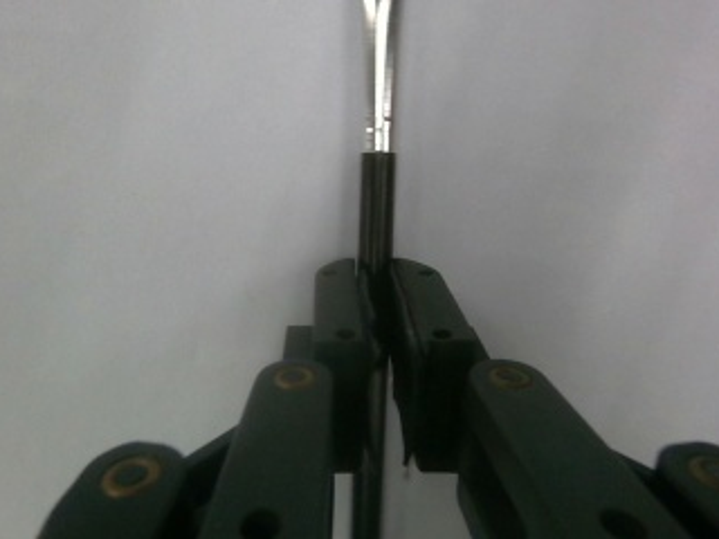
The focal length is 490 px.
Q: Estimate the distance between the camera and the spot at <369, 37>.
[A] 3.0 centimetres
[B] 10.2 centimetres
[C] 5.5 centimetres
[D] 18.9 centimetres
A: [B]
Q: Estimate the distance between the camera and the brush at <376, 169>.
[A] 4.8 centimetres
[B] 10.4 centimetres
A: [B]
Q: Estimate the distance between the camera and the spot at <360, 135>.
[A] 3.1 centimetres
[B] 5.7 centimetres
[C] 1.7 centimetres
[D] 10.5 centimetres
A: [D]
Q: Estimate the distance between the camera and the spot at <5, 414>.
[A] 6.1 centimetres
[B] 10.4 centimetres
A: [B]
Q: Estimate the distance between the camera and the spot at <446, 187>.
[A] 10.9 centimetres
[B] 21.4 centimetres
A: [A]
